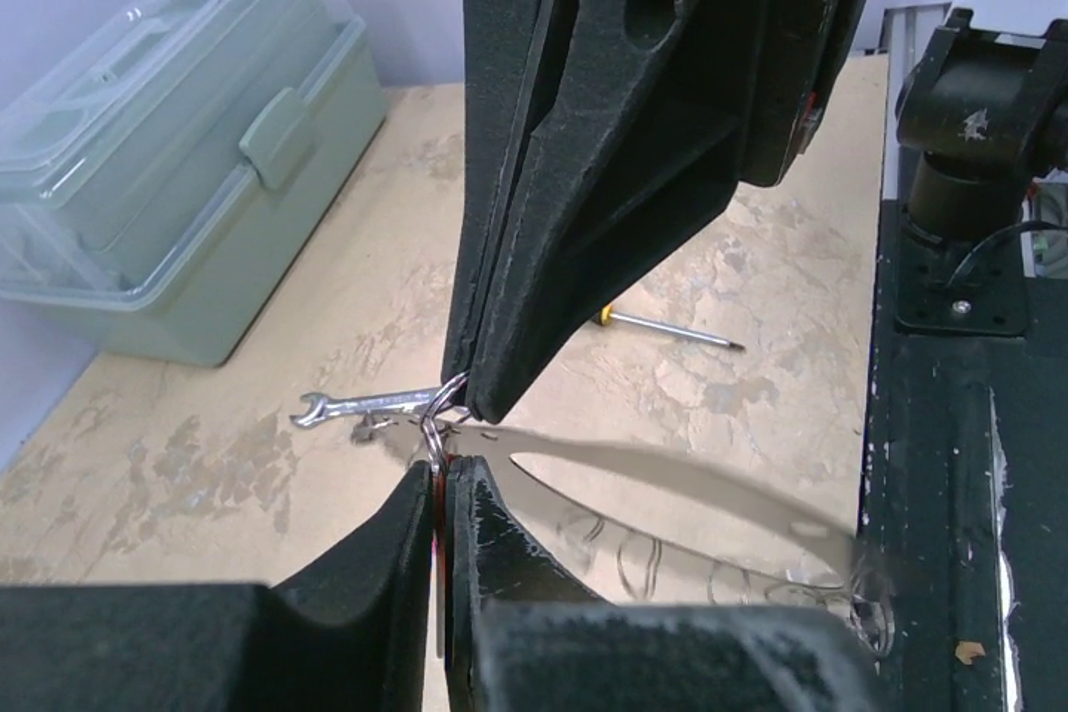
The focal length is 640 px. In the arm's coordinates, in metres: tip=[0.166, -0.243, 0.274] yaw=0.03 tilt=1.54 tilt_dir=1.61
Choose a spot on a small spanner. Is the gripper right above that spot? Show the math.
Small spanner: pixel (356, 404)
Going straight down, the gripper lands at: (620, 704)
Gap right in the image: about -0.178 m
Gap up in the image: about 0.230 m
Image right, in the arm's axes = (cos(yaw), sin(yaw)) = (cos(0.03), sin(0.03)) = (1.000, 0.030)
Image up, in the arm's axes = (-sin(yaw), cos(yaw)) = (-0.030, 1.000)
Move = gap right * image right + gap up * image up = -0.178 * (1.000, 0.030) + 0.230 * (-0.030, 1.000) = (-0.185, 0.225) m
Target = tip + move = (0.166, -0.243) + (-0.185, 0.225) = (-0.019, -0.018) m
Distance to move = sqrt((-0.185)^2 + 0.225^2) = 0.291 m
Lined up (within 0.02 m)? 0.291 >= 0.02, so no
